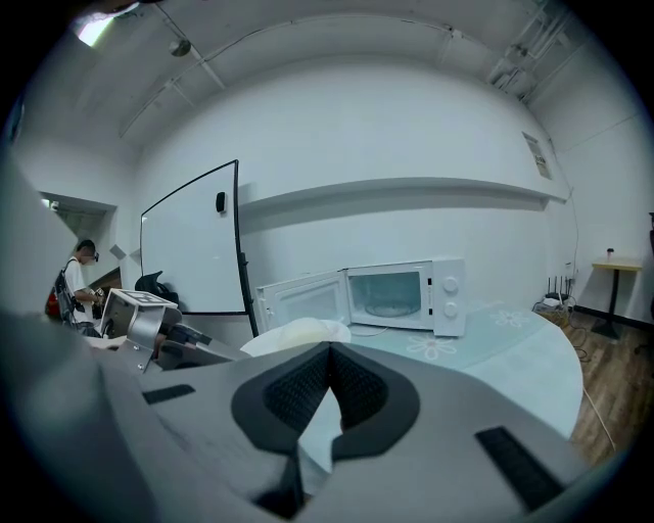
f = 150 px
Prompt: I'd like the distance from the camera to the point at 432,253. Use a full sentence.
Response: The point at 432,253 sits 36.6 inches from the camera.

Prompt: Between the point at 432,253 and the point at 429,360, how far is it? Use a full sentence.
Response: A string stretched from the point at 429,360 to the point at 432,253 would measure 31.5 inches.

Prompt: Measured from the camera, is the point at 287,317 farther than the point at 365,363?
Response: yep

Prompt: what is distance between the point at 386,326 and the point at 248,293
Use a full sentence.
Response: The straight-line distance between the point at 386,326 and the point at 248,293 is 27.5 inches.

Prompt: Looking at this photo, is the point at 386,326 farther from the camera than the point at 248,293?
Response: nope

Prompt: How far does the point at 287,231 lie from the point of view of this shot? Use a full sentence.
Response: The range from the camera to the point at 287,231 is 39.9 inches.

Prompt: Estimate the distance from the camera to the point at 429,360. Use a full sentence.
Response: Measured from the camera, the point at 429,360 is 13.2 inches away.

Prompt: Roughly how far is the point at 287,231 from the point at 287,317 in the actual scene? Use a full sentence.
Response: Measured in 3D, the distance from the point at 287,231 to the point at 287,317 is 28.1 inches.

